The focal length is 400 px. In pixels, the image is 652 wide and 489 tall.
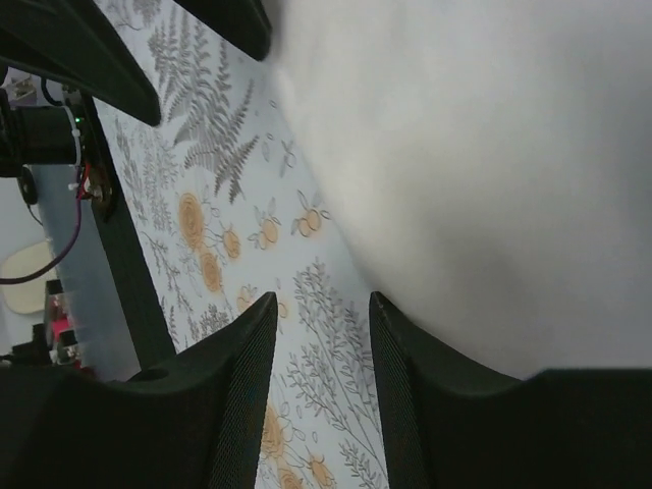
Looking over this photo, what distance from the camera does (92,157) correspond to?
43.1cm

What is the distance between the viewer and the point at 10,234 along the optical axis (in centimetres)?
211.0

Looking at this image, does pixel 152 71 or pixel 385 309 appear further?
pixel 152 71

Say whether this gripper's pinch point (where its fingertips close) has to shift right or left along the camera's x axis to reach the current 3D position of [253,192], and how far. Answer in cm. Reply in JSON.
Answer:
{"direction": "left", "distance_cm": 3.8}

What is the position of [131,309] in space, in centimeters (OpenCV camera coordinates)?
(-21.2, 6.5, 43.3)

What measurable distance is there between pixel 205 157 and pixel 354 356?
0.157m

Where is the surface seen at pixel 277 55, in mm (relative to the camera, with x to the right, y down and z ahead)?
(-20, -79, 162)

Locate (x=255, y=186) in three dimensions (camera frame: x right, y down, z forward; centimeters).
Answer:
(-3.8, -3.3, 21.6)

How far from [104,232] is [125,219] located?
0.301 feet

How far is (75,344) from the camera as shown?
0.745 m

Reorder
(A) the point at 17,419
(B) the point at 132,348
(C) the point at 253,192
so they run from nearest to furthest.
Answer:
(A) the point at 17,419 → (C) the point at 253,192 → (B) the point at 132,348

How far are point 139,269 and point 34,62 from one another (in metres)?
0.294

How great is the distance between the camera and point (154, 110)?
0.120m

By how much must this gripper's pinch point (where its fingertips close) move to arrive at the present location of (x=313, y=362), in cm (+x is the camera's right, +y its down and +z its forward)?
(-0.5, 3.8, 5.3)

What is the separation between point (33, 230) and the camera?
7.066 feet

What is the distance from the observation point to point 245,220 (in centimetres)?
22.8

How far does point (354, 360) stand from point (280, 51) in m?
0.134

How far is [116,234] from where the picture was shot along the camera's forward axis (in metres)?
0.431

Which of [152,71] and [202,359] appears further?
[152,71]

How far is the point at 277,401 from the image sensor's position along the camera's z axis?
0.234 meters

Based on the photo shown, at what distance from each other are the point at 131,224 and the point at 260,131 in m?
0.239

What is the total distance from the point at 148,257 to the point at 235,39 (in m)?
0.262

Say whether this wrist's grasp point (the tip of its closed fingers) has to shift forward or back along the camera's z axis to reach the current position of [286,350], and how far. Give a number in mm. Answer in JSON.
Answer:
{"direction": "forward", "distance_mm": 69}

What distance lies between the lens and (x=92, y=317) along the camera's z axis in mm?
601

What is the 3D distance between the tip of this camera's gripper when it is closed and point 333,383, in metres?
0.063

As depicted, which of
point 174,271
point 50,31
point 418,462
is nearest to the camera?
point 418,462
